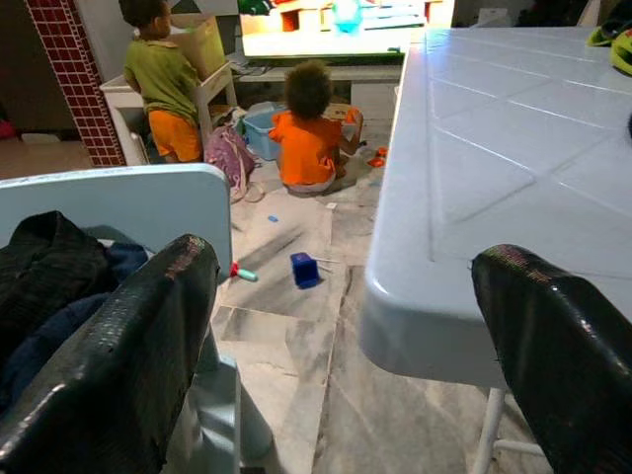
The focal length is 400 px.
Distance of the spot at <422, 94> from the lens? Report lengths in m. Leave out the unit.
0.416
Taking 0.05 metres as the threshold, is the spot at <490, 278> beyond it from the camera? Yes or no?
Yes
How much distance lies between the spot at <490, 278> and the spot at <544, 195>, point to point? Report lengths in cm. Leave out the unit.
17.7
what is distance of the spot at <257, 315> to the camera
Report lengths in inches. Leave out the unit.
44.9
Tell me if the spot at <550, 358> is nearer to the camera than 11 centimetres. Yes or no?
Yes
